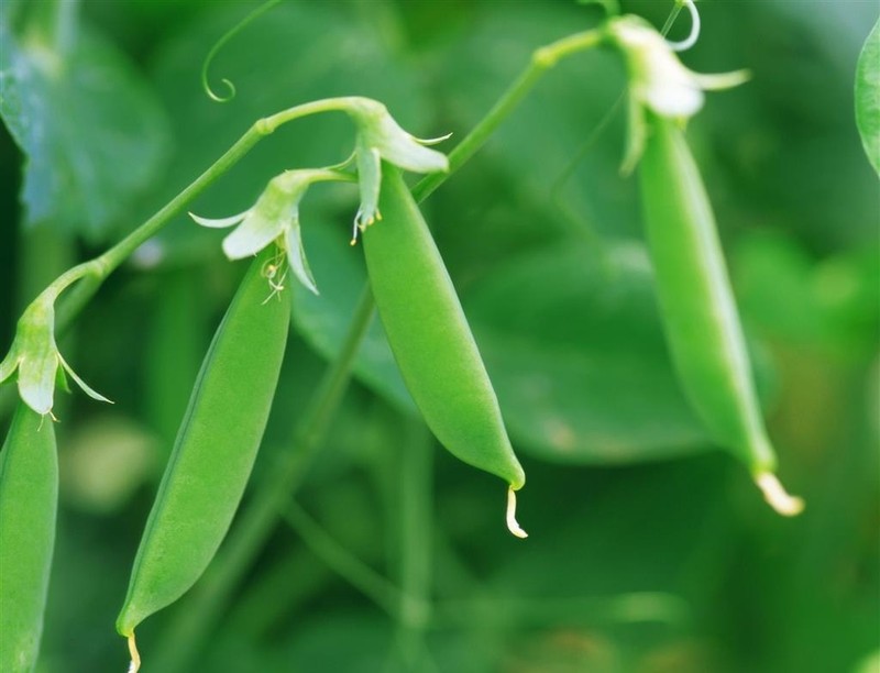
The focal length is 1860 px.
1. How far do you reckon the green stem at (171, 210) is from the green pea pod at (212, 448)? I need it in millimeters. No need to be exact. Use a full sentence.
Taking depth into account, the green stem at (171, 210) and the green pea pod at (212, 448) are 40 mm apart.
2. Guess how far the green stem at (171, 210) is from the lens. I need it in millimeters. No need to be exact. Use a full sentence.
The green stem at (171, 210) has a depth from the camera of 304 mm.
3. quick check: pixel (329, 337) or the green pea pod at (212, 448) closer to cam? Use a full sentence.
Between pixel (329, 337) and the green pea pod at (212, 448), the one that comes first in depth is the green pea pod at (212, 448).
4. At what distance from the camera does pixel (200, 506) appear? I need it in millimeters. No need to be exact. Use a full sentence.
From the lens, pixel (200, 506) is about 306 mm away.
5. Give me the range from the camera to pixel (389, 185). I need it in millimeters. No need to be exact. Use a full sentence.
The picture puts pixel (389, 185) at a depth of 299 mm.
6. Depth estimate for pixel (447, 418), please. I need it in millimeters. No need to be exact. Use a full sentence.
In camera coordinates, pixel (447, 418) has a depth of 303 mm.
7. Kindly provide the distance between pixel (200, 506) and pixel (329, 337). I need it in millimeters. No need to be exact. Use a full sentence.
Measured in 3D, the distance from pixel (200, 506) to pixel (329, 337) is 107 mm.
